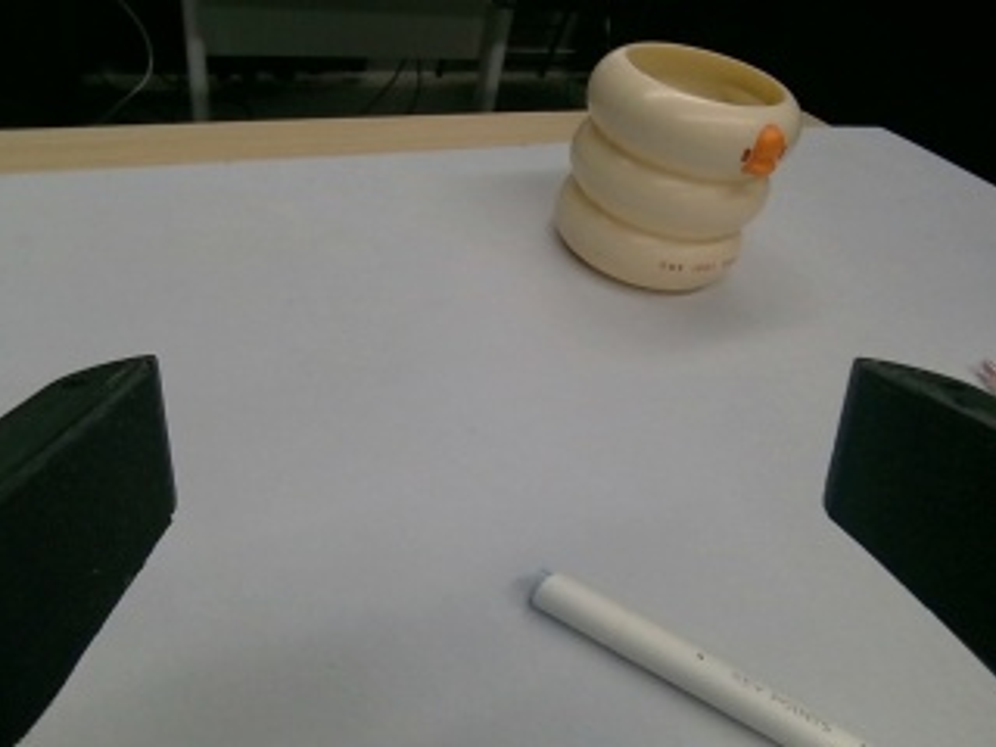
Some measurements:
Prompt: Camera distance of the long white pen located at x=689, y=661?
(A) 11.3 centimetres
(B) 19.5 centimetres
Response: (B)

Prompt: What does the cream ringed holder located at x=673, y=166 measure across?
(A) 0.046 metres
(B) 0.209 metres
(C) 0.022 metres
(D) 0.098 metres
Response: (D)

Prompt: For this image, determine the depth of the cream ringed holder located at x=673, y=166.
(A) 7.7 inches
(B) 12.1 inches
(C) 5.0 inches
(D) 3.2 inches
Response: (B)

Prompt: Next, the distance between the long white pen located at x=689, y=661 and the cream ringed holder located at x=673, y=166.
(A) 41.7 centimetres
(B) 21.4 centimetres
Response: (B)

